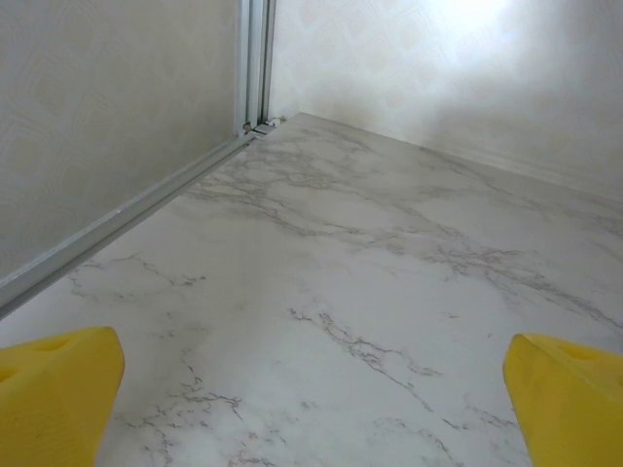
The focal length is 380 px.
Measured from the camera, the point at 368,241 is 31.4cm away.
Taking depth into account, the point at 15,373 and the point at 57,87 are 27.4cm apart.
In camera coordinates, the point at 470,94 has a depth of 43.3cm.
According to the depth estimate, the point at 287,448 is 17.9cm from the camera.
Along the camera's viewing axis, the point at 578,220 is 38.7cm out.
